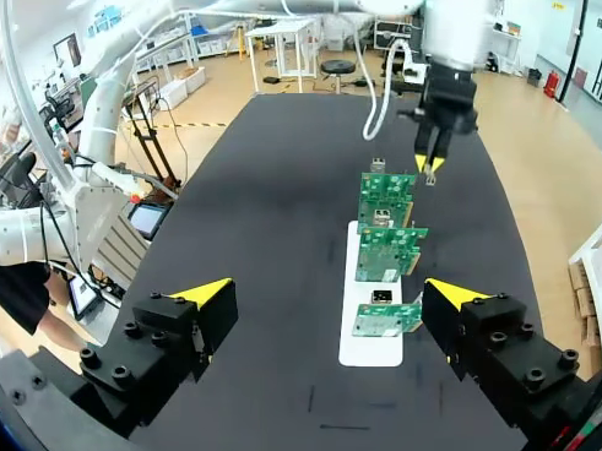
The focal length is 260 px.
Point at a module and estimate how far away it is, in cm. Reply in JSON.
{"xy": [389, 253], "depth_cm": 27.4}
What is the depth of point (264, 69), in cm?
306.2
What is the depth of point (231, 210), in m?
0.448
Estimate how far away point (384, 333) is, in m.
0.272
